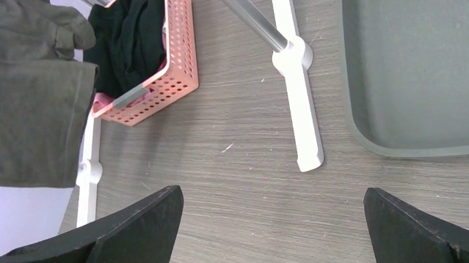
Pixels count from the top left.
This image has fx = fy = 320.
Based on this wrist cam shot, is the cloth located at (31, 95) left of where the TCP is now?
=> yes
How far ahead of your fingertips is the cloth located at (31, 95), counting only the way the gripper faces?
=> 23 cm
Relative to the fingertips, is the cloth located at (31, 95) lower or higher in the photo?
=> higher
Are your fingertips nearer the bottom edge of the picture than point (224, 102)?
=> yes
